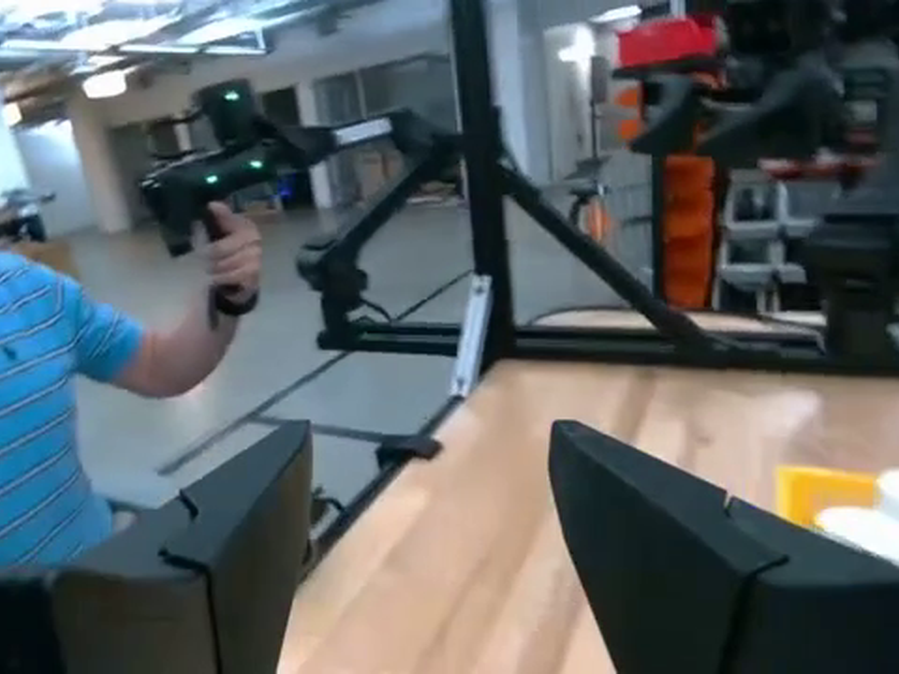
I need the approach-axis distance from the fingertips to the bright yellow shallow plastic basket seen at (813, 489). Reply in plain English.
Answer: About 0.209 metres, forward only.
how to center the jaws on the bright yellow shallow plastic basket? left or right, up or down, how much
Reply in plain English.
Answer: Move 0.253 metres to the right and 0.152 metres down to align with the bright yellow shallow plastic basket.
